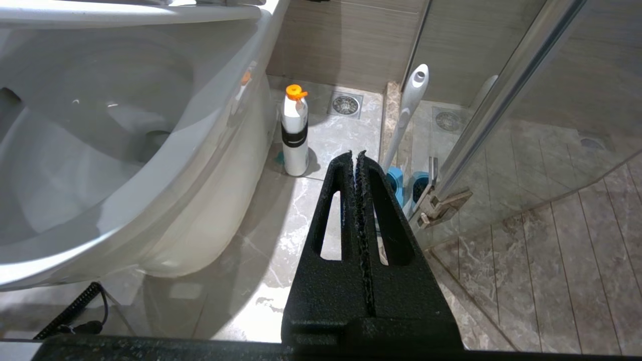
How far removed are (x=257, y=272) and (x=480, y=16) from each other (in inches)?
31.43

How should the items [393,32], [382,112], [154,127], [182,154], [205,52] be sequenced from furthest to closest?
1. [382,112]
2. [393,32]
3. [154,127]
4. [205,52]
5. [182,154]

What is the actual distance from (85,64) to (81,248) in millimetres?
389

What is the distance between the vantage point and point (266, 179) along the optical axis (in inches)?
33.42

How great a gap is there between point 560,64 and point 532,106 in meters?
0.049

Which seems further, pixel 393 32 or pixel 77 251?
pixel 393 32

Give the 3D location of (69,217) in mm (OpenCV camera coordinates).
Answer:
(-370, 53, 484)

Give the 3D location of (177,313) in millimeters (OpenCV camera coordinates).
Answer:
(-295, 275, 681)

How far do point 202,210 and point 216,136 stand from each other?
0.667 ft

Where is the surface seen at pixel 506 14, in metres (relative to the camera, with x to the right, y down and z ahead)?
(0.438, -0.389, 0.740)

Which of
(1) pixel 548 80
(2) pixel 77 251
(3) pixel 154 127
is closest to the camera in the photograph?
(1) pixel 548 80

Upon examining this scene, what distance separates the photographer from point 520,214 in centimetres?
81.3

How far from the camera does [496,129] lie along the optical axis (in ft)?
1.066

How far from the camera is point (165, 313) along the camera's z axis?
2.229 feet

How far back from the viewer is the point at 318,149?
0.907 meters

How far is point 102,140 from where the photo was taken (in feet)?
1.947

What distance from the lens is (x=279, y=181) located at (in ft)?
2.787

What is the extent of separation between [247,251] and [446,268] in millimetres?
454

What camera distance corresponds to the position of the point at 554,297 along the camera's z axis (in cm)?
70.5

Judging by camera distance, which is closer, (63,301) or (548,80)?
(548,80)

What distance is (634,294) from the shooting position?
2.337ft

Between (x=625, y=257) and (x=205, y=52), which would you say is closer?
(x=205, y=52)

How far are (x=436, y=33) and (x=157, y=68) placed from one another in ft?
2.145
